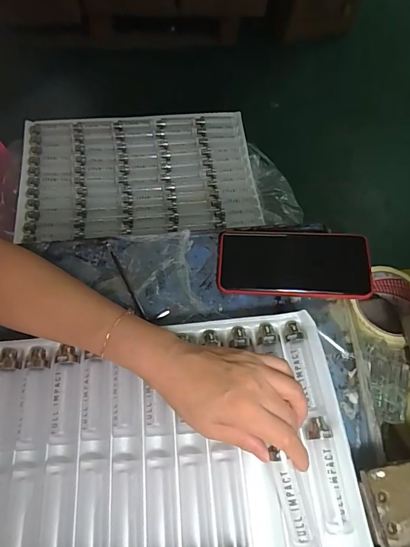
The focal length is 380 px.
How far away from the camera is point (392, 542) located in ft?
0.896

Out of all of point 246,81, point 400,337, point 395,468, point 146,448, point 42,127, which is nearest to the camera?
point 395,468

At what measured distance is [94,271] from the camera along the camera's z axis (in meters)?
0.427

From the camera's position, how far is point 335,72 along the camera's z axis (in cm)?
153.2

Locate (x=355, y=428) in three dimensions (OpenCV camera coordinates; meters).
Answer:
(0.142, 0.146, 0.359)

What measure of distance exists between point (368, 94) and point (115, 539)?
173.4 centimetres

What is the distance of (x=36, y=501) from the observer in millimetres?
302

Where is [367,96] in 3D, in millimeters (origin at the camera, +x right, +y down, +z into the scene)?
(664, -726, 1566)

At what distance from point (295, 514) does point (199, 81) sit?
181.5 centimetres

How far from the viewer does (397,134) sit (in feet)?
4.322

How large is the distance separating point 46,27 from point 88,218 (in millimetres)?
1385

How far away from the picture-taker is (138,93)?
1.852 m

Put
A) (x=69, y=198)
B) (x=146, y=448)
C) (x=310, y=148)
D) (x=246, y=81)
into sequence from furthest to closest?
(x=246, y=81) > (x=310, y=148) > (x=69, y=198) > (x=146, y=448)

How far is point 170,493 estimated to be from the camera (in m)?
0.303

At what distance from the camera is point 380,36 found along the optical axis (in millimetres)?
1384

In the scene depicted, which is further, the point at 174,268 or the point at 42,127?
the point at 42,127

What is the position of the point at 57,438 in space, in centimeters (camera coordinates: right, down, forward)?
(-12.3, 13.9, 32.1)

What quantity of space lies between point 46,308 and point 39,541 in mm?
178

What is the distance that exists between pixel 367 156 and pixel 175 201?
2.988 ft

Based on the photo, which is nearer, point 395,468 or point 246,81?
point 395,468

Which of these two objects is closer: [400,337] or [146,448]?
[146,448]

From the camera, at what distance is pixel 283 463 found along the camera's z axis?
0.970 ft

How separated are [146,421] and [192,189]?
21.47 inches
